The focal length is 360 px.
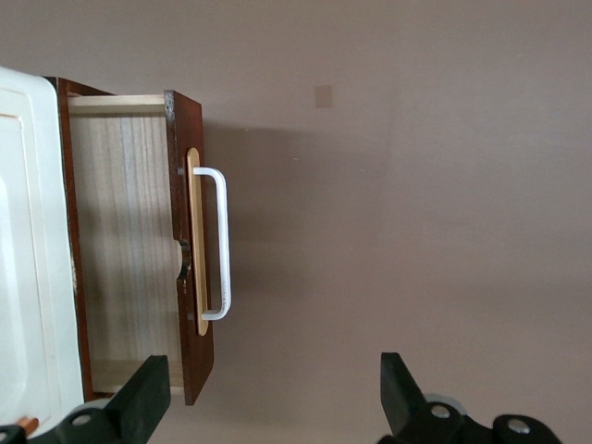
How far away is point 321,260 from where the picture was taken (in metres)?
0.537

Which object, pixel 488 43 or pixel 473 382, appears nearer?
pixel 488 43

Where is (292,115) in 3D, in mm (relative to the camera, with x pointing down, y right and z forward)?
(-157, -8, 502)

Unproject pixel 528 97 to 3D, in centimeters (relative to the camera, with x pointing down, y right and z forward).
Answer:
(-17.2, 30.4, 47.2)

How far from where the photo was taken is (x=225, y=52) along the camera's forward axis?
1.621ft

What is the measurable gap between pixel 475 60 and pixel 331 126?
0.206 meters

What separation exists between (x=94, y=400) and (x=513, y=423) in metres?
0.430

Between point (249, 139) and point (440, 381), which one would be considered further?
point (440, 381)

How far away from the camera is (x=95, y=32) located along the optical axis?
1.655ft

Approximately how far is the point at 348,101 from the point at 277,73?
104mm

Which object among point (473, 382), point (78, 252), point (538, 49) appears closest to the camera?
point (78, 252)

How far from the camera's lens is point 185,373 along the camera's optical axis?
1.270ft

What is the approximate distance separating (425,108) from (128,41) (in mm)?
426

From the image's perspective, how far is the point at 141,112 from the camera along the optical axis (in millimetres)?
369

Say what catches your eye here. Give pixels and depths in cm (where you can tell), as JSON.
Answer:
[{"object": "white bar handle", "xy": [222, 240]}, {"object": "pale wood tray", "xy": [120, 240], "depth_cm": 40.1}]

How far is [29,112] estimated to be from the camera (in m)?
0.296

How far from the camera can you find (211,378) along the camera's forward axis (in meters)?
0.590

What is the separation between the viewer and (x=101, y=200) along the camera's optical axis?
38.7 centimetres
